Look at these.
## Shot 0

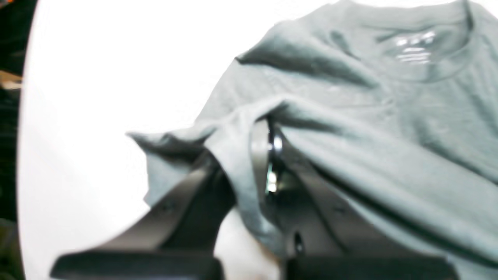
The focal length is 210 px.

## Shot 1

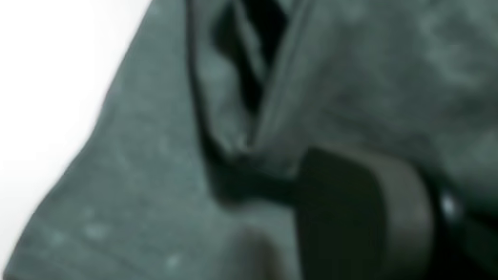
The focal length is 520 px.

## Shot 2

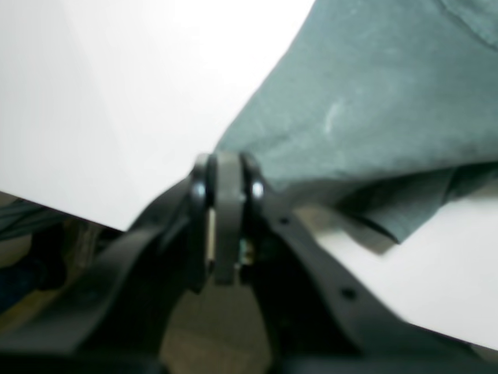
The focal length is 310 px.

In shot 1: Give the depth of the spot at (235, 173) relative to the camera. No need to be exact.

135 mm

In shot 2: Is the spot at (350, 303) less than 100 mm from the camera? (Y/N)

Y

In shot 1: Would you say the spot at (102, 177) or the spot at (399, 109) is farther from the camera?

the spot at (399, 109)

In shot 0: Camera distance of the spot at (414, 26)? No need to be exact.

208 mm

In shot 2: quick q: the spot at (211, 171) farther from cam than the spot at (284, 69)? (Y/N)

N

